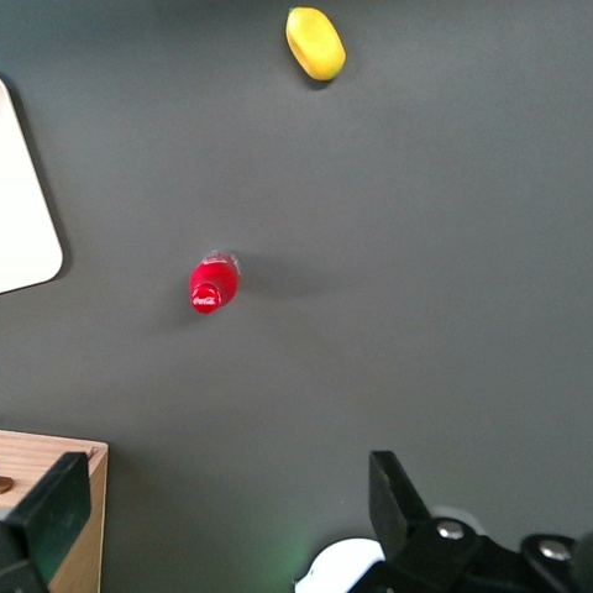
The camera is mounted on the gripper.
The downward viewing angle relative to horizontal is 76 deg.
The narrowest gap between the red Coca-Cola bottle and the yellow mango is 22.2 centimeters.
